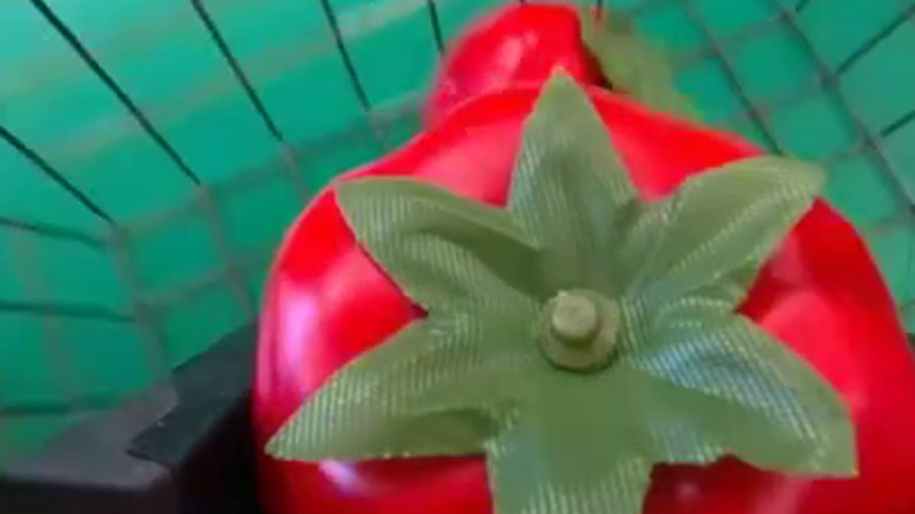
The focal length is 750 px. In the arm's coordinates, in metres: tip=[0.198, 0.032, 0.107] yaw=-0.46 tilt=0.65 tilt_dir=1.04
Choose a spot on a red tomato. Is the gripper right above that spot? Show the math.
Red tomato: pixel (588, 347)
Going straight down, the gripper lands at: (559, 313)
Error right in the picture ≈ -0.004 m
Error up in the picture ≈ -0.008 m
Picture right, in the arm's axes = (cos(yaw), sin(yaw)) = (cos(-0.46), sin(-0.46)) = (0.896, -0.444)
Picture up, in the arm's axes = (-sin(yaw), cos(yaw)) = (0.444, 0.896)
Move = error right · picture right + error up · picture up = -0.004 · (0.896, -0.444) + (-0.008) · (0.444, 0.896) = (-0.007, -0.005) m
Goal = tip + move = (0.198, 0.032) + (-0.007, -0.005) = (0.191, 0.027) m
Length of the move = √((-0.007)² + (-0.005)²) = 0.009 m
Lined up (within 0.02 m)? 0.009 < 0.02, so yes
